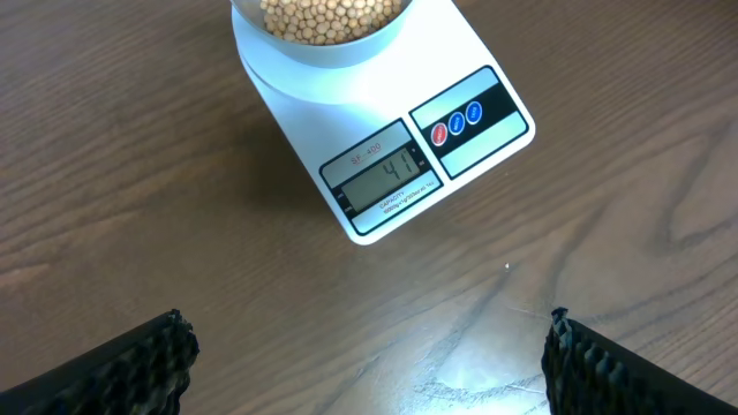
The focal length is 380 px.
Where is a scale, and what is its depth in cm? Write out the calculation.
Location: (400, 122)
Opposite edges: (286, 137), (468, 23)
Apparent size = sqrt((468 - 286)^2 + (137 - 23)^2) = 215 px
Actual size ≈ 15.1 cm
Distance = focal length * actual size / apparent size = 380 * 15.1 / 215 = 26.7 cm
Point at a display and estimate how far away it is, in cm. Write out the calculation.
Location: (396, 168)
Opposite edges: (348, 199), (413, 159)
Apparent size = sqrt((413 - 348)^2 + (199 - 159)^2) = 76 px
Actual size ≈ 5.2 cm
Distance = focal length * actual size / apparent size = 380 * 5.2 / 76 = 26.0 cm
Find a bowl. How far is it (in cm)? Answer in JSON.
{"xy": [341, 55], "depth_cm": 21.6}
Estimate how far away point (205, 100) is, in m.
0.285
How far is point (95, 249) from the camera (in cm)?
27.0
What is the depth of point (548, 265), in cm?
26.1
